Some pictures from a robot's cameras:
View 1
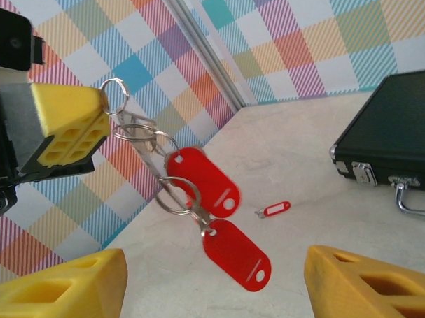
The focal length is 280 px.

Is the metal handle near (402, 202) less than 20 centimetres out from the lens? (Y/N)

N

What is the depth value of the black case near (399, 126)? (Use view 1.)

approximately 37.0 centimetres

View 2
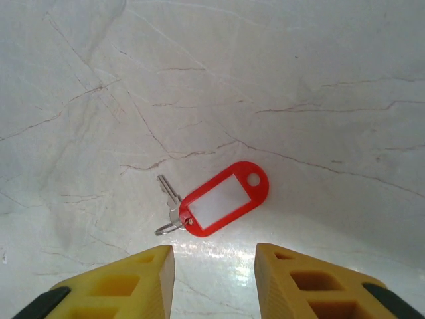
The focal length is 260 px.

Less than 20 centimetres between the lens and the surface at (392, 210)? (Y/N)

Y

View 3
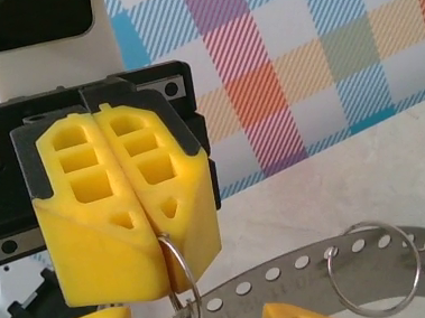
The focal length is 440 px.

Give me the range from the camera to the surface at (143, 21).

approximately 67.3 centimetres

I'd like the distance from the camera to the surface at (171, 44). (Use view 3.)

approximately 69.3 centimetres

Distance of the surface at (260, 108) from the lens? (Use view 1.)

approximately 85.6 centimetres

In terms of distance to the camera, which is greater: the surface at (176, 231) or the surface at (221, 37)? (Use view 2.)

the surface at (176, 231)

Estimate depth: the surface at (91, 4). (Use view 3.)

approximately 14.9 centimetres

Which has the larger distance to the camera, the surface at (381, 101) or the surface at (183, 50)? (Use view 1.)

the surface at (183, 50)

